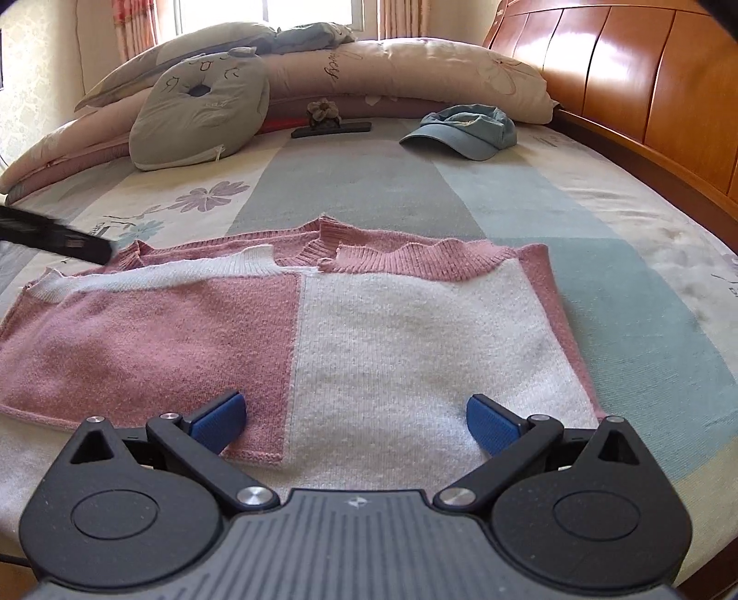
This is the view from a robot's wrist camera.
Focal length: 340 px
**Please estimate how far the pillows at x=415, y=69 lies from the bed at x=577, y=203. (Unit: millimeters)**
approximately 546 millimeters

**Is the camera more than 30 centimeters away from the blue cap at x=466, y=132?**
yes

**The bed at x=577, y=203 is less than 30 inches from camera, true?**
yes

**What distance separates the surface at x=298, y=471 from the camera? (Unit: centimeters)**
approximately 12.8 centimeters

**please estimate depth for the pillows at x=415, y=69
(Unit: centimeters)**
approximately 64.8 centimeters

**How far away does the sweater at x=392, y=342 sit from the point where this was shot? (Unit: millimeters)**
approximately 171 millimeters

